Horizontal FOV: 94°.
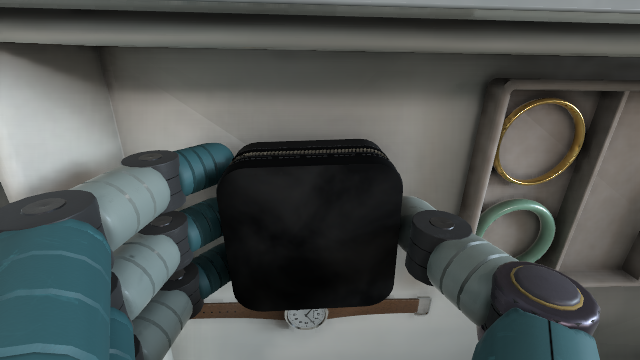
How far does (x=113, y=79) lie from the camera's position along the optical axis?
19.7 centimetres

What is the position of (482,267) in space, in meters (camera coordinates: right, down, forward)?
(0.072, 0.039, 0.133)

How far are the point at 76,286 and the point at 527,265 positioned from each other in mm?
155

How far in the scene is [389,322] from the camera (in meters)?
0.293

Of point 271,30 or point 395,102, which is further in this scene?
point 395,102

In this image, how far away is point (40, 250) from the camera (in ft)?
0.254

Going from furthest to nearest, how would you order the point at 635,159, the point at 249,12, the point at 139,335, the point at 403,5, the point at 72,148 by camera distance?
the point at 635,159, the point at 72,148, the point at 139,335, the point at 249,12, the point at 403,5

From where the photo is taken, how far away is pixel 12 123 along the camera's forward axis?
134 millimetres

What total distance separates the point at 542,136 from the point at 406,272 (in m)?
0.152

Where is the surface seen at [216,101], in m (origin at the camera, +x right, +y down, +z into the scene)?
(-0.071, -0.054, 0.206)

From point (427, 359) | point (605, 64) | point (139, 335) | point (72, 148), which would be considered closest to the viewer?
point (139, 335)

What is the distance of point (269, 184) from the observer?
15.5cm

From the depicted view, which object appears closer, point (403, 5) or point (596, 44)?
point (403, 5)

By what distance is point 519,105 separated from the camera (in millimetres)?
213

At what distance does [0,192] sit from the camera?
0.178 m

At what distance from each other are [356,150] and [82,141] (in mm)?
161

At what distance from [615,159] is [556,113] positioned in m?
0.069

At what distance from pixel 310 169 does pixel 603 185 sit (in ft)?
0.817

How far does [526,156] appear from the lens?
9.00 inches

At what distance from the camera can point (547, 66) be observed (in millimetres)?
208

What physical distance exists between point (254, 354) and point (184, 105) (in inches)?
9.70

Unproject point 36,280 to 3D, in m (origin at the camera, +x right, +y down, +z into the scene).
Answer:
(-0.064, 0.023, 0.068)

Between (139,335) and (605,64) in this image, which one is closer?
(139,335)
